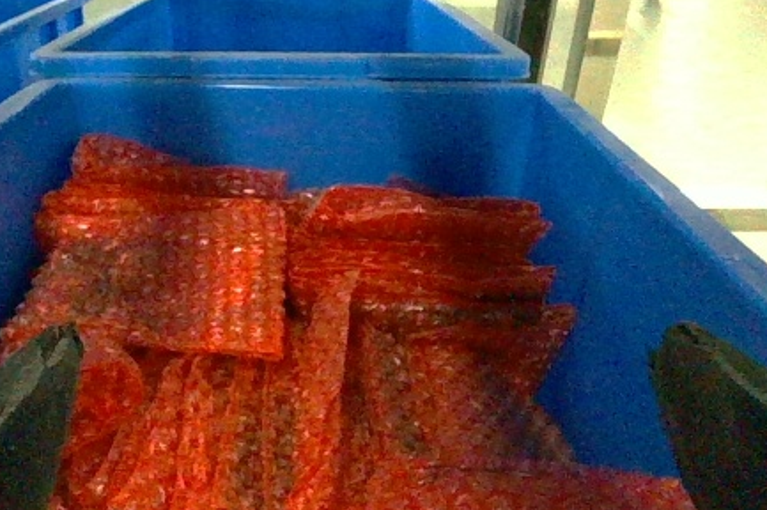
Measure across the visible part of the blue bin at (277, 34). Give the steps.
Real span ≈ 35.4 cm
Opposite edges: (68, 34), (493, 34)
Span in pixels = 493 - 68 = 425 px
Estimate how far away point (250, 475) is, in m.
0.274
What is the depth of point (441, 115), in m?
0.488
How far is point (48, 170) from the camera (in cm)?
45.1
